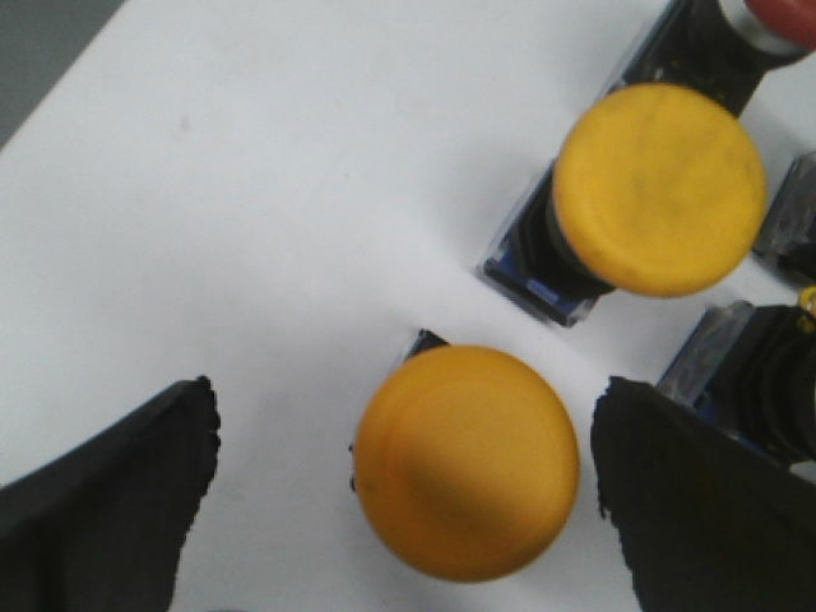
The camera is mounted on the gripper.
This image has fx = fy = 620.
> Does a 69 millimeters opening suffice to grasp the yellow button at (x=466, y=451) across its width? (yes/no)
Yes.
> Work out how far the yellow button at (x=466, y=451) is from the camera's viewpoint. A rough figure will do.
104 millimeters.
